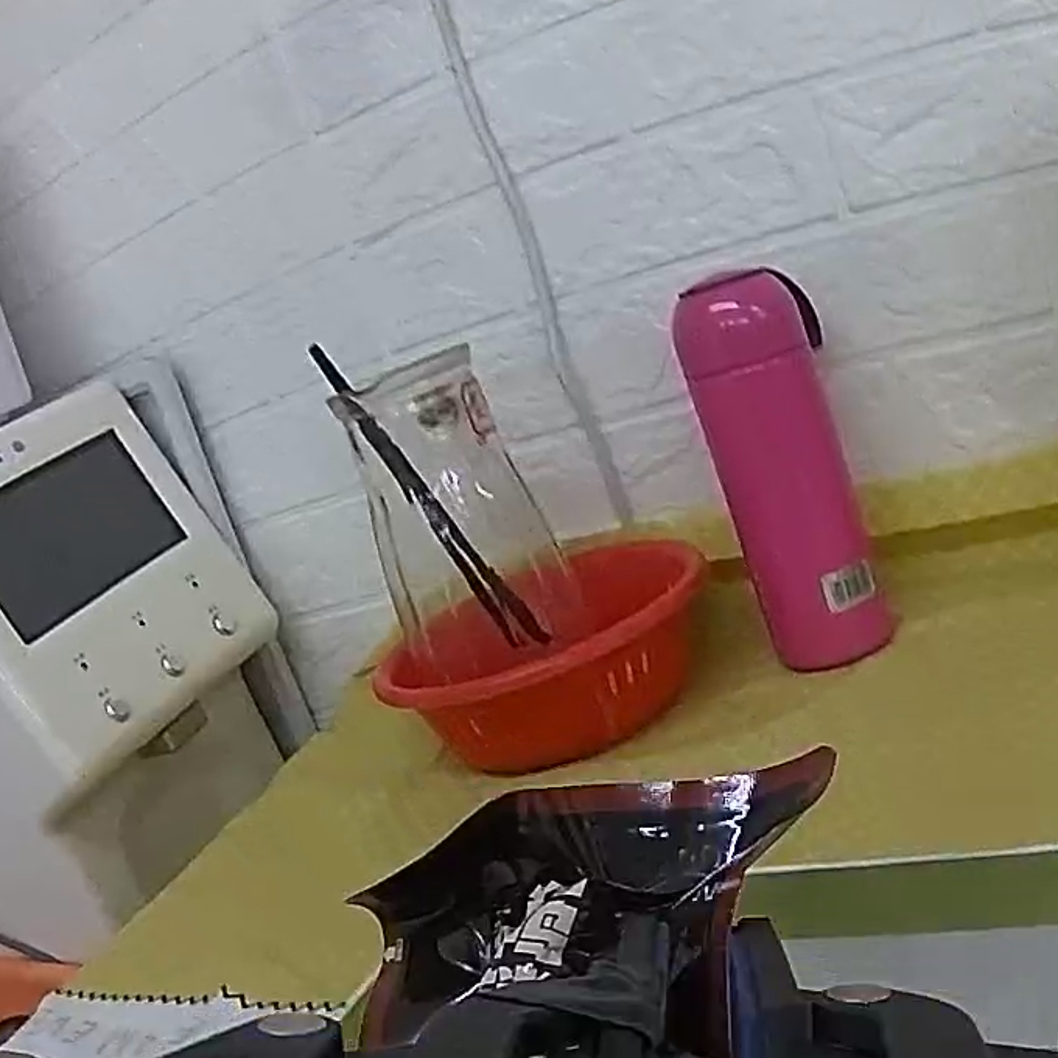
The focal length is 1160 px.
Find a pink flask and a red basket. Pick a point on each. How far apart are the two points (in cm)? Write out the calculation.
Pink flask: pixel (747, 330), depth ≈ 53.1 cm
Red basket: pixel (592, 694), depth ≈ 55.5 cm
Offset across the image ≈ 18.7 cm
Depth offset = 55.5 − 53.1 = 2.4 cm
Distance = √(offset across the image² + depth offset²) = √(18.7² + 2.4²) = 18.9 cm
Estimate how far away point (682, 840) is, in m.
0.164
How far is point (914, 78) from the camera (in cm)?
52.8
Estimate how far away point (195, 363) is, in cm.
73.9
